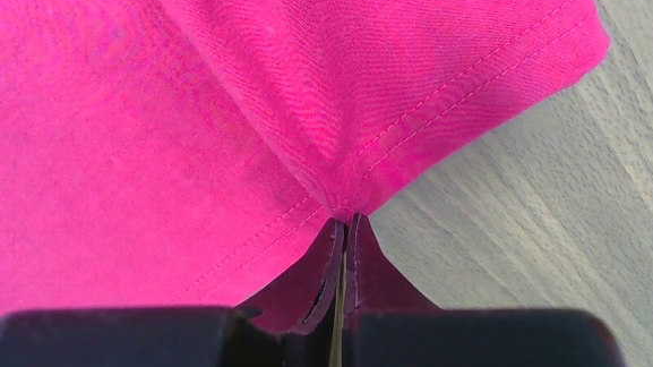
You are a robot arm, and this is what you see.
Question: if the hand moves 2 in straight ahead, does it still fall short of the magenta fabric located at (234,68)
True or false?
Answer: false

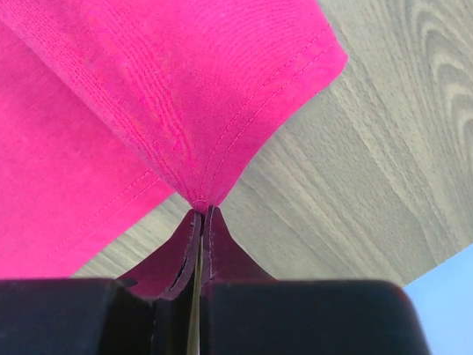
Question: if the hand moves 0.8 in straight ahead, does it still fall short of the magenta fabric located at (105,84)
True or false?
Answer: true

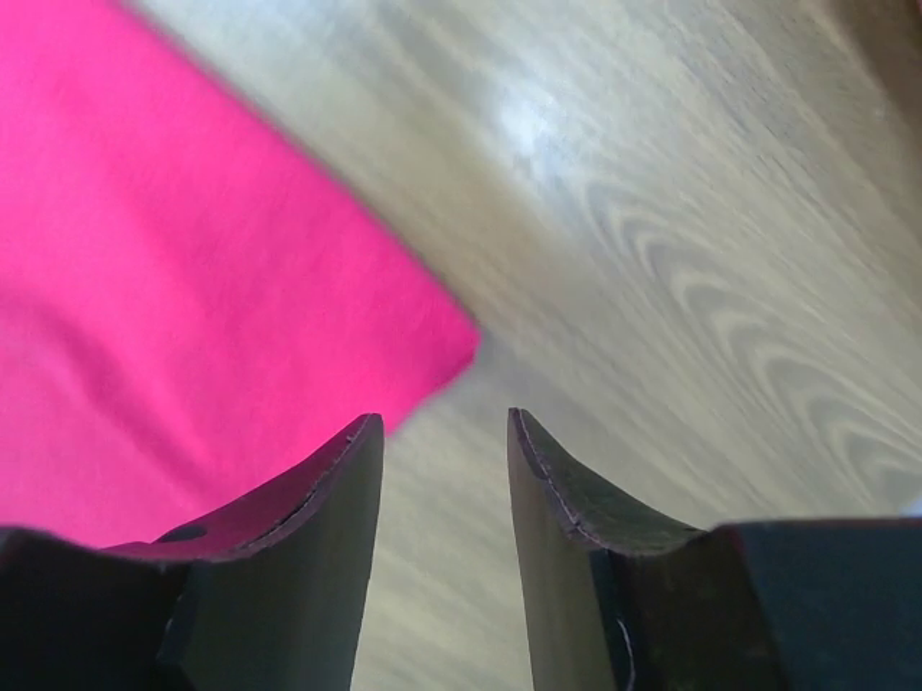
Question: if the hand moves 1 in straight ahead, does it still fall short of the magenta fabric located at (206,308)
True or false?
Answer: true

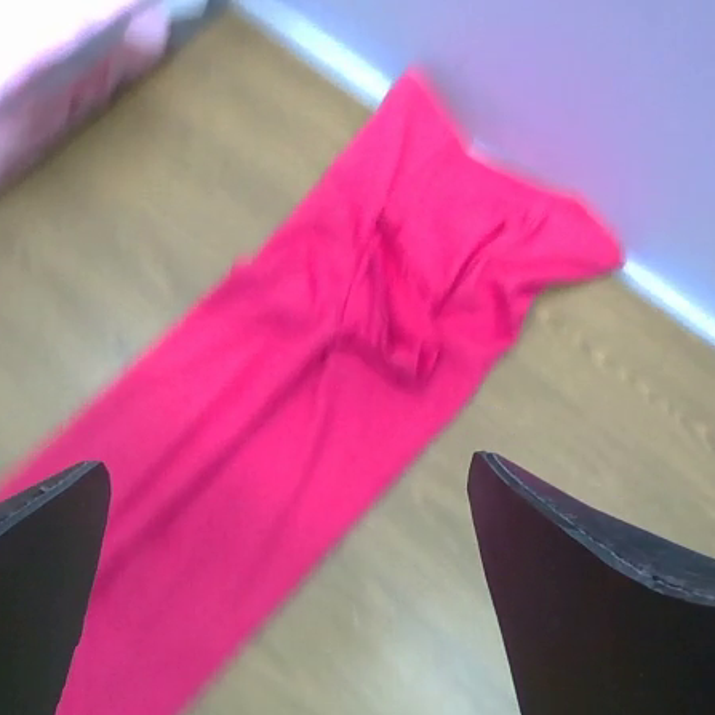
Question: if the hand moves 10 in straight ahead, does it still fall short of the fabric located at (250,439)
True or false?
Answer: false

